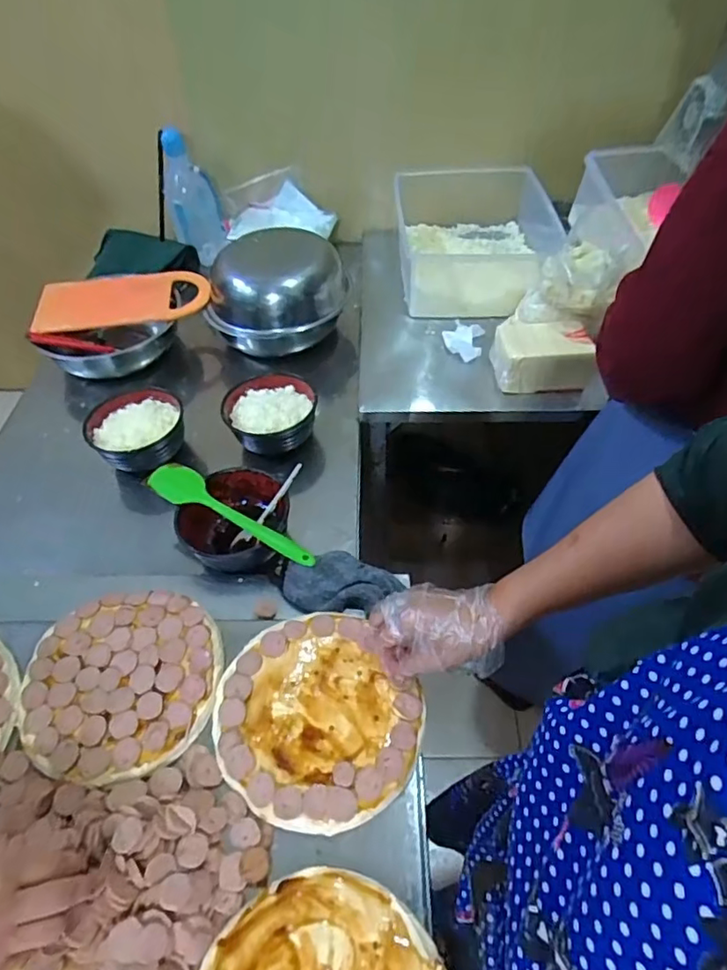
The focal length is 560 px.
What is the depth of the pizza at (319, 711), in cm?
54.4
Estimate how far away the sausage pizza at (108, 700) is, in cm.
57.3
